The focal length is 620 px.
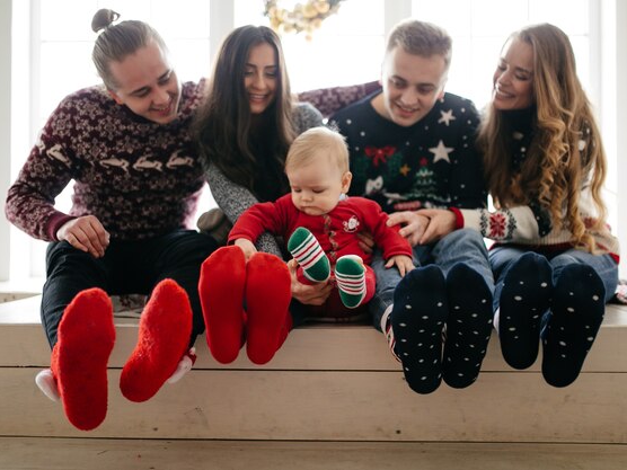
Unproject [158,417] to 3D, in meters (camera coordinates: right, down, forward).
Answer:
(-0.29, 0.34, 1.17)

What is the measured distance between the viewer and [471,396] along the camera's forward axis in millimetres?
1141

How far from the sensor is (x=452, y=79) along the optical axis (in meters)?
2.26

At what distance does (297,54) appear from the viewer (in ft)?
7.36

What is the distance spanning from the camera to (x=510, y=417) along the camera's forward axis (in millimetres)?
1138

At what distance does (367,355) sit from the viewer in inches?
45.2

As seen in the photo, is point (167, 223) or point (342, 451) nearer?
point (342, 451)

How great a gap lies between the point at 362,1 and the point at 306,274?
4.92ft

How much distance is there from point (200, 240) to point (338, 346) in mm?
420

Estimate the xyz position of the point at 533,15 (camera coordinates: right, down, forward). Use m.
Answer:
(0.80, -0.80, 2.27)

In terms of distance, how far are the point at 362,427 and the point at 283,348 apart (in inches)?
8.1

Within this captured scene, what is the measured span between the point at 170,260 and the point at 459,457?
0.70 m

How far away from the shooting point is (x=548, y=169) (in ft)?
4.58

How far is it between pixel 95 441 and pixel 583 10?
2124 millimetres

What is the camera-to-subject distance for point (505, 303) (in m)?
1.01

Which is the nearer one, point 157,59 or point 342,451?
point 342,451

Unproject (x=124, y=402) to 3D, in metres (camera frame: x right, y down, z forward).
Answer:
(-0.36, 0.32, 1.17)

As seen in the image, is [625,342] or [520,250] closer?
[625,342]

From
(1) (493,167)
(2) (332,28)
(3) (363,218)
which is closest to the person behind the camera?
(3) (363,218)

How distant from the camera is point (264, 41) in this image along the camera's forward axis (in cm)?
145

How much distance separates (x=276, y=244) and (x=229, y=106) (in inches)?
14.6

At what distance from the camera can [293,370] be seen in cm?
116

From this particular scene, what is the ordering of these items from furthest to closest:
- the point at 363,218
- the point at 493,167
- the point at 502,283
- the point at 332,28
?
the point at 332,28 → the point at 493,167 → the point at 363,218 → the point at 502,283
